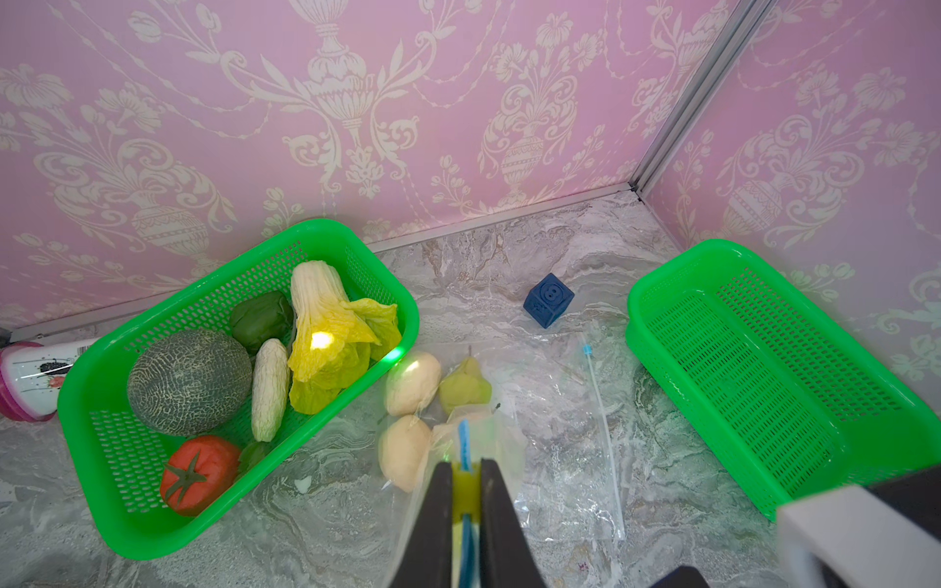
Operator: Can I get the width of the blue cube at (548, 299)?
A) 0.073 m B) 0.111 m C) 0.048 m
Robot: A
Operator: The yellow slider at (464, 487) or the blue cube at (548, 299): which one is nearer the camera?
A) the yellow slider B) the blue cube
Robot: A
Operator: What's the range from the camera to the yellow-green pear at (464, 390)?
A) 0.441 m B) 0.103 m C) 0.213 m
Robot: A
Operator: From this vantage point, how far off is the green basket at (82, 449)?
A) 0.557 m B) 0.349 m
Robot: B
